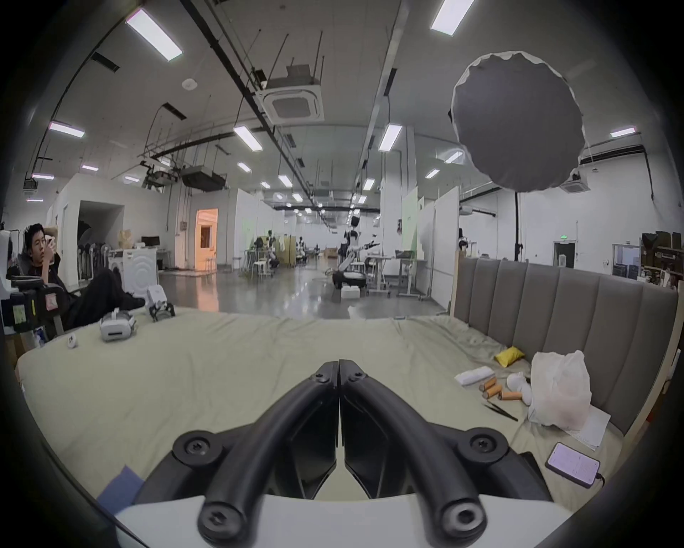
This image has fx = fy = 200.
> Quick one: depth of the spot at (446, 245)?
around 273 centimeters
> What's the depth of the spot at (173, 219) in this frame?
around 549 centimeters
> Give the depth of the spot at (348, 370) relative to the camera.
around 9 centimeters
> closest to cam between the spot at (366, 193) and the spot at (392, 336)?
the spot at (392, 336)
